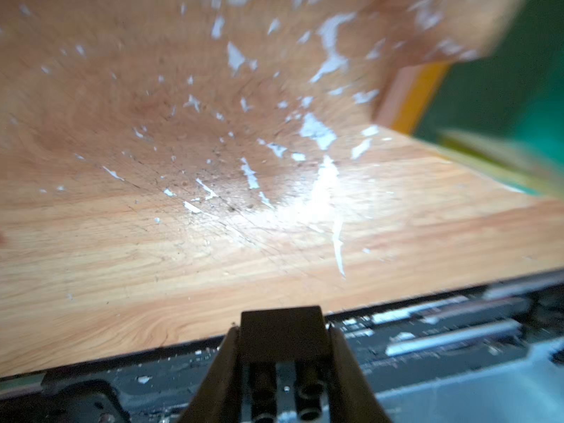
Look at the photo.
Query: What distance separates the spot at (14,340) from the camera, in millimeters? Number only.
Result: 182
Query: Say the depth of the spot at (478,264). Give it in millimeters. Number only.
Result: 204
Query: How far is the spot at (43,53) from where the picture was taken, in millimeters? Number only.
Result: 112
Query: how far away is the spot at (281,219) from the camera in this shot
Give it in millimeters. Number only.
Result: 165
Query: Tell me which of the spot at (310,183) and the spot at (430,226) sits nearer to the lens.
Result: spot at (310,183)
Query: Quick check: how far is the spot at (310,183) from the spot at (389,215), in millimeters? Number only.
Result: 65
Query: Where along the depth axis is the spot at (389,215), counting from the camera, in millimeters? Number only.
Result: 173
